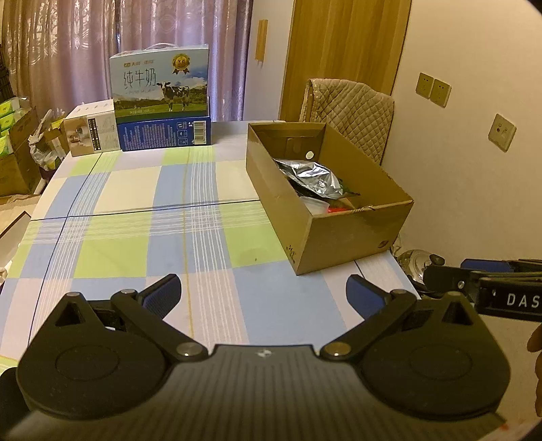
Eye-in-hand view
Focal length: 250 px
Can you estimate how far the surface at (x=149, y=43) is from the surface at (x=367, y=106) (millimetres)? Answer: Approx. 1292 mm.
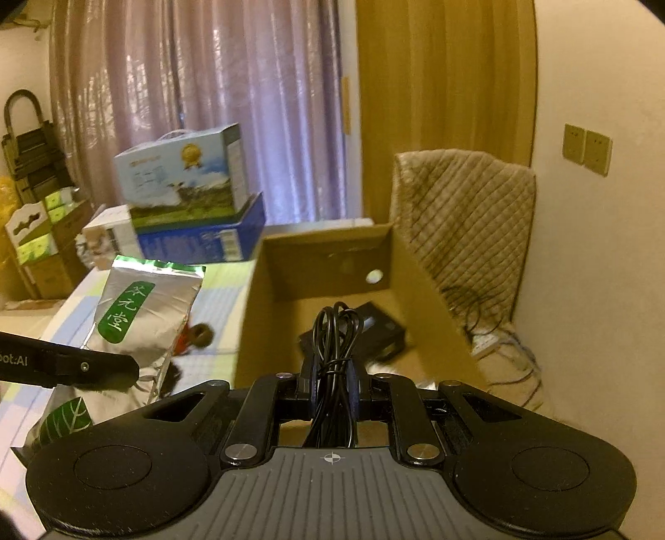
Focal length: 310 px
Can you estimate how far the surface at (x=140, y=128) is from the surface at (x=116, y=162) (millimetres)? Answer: Approx. 1090 mm.
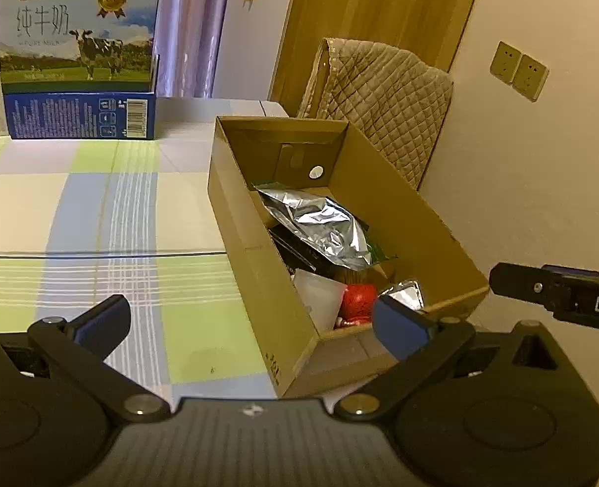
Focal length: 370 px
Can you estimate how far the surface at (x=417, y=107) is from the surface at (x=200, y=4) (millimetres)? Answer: Approx. 952 mm.
